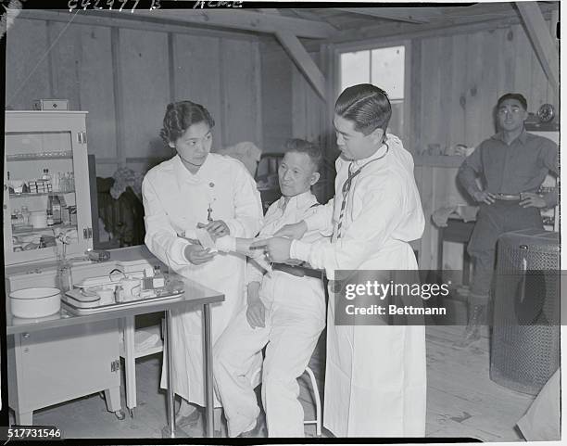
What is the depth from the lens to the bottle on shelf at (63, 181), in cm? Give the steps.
Edge pixels: (62, 171), (63, 192)
Actual size parallel to the image plane ≈ 10.4 cm
Size in pixels = sqrt((63 - 62)^2 + (192 - 171)^2) = 21 px
Focal length ≈ 630 px
Distance = focal length * actual size / size in pixels = 630 * 10.4 / 21 = 312.0 cm
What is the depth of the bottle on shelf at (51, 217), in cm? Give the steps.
Edge pixels: (49, 210), (51, 226)
Actual size parallel to the image plane ≈ 8.1 cm
Size in pixels = sqrt((51 - 49)^2 + (226 - 210)^2) = 16 px
Distance = focal length * actual size / size in pixels = 630 * 8.1 / 16 = 318.9 cm
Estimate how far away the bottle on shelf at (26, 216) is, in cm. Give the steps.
Edge pixels: (24, 205), (26, 226)
Actual size parallel to the image plane ≈ 10.3 cm
Size in pixels = sqrt((26 - 24)^2 + (226 - 205)^2) = 21 px
Distance = focal length * actual size / size in pixels = 630 * 10.3 / 21 = 309.0 cm
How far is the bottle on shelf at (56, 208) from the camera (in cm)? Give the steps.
Edge pixels: (54, 195), (57, 224)
Actual size parallel to the image plane ≈ 15.0 cm
Size in pixels = sqrt((57 - 54)^2 + (224 - 195)^2) = 29 px
Distance = focal length * actual size / size in pixels = 630 * 15.0 / 29 = 325.9 cm
